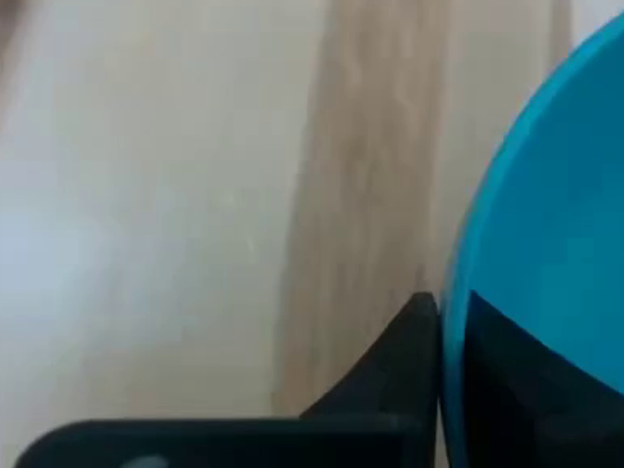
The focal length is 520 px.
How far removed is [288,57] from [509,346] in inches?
5.29

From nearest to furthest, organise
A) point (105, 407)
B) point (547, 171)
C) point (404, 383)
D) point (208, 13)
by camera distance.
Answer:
point (404, 383) → point (547, 171) → point (105, 407) → point (208, 13)

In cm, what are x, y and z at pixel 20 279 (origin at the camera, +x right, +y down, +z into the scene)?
(-7.9, 1.2, 15.7)

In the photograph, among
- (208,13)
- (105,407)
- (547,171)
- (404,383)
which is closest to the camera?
(404,383)

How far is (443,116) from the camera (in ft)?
0.606

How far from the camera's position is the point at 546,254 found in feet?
0.386

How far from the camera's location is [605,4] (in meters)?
0.205

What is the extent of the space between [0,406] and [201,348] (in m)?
0.052

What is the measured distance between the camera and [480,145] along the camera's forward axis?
0.186 meters

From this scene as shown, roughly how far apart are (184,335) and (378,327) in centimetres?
6.0

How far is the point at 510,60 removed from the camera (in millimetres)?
193

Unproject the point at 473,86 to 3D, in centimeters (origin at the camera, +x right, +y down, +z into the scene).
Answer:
(6.1, -5.6, 18.9)

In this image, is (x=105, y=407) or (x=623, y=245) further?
(x=105, y=407)

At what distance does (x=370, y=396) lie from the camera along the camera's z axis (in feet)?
0.207

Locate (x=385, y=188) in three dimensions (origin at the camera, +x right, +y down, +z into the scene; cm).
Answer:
(2.5, -1.5, 17.7)

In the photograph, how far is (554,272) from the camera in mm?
119

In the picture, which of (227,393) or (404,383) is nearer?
(404,383)

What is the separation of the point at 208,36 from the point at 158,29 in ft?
0.049

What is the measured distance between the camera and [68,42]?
0.552 feet

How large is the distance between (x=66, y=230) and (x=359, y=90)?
101 mm

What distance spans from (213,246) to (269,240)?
0.056 feet

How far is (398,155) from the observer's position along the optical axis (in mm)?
180
